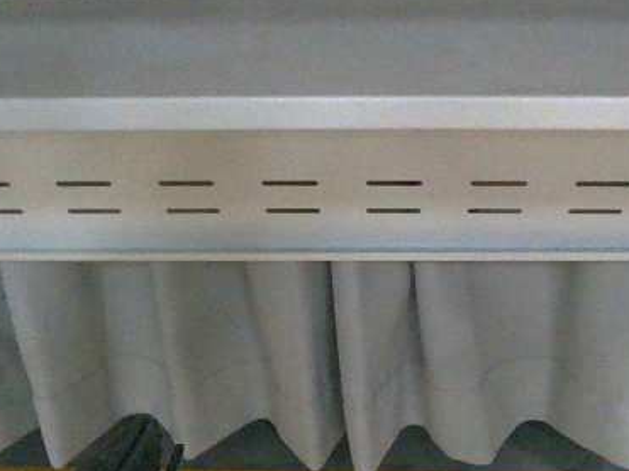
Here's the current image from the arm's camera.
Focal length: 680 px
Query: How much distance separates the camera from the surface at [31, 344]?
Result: Roughly 0.715 meters.
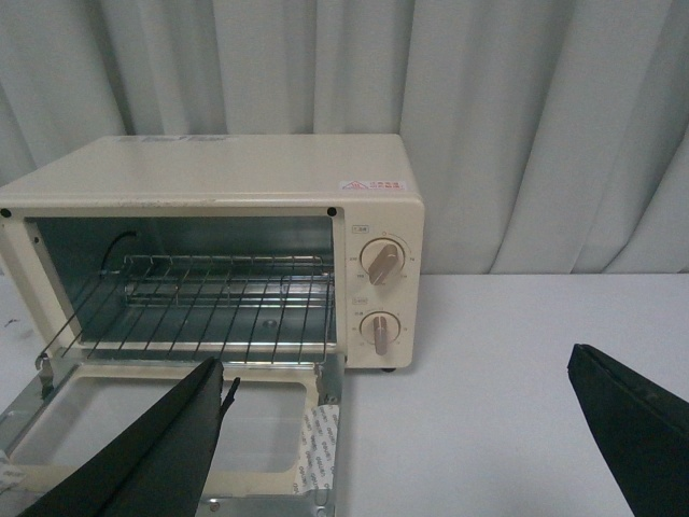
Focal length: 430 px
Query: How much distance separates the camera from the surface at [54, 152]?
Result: Roughly 0.508 meters.
